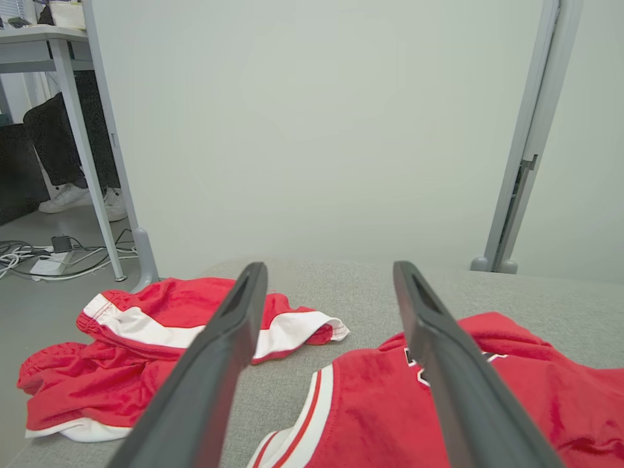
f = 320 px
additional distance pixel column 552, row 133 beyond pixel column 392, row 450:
460 millimetres
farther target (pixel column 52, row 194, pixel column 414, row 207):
pixel column 52, row 194
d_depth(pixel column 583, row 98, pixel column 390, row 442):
422 millimetres
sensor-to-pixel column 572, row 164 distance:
642 millimetres
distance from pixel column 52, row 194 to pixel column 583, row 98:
2432 millimetres
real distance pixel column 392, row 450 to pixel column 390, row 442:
4 millimetres
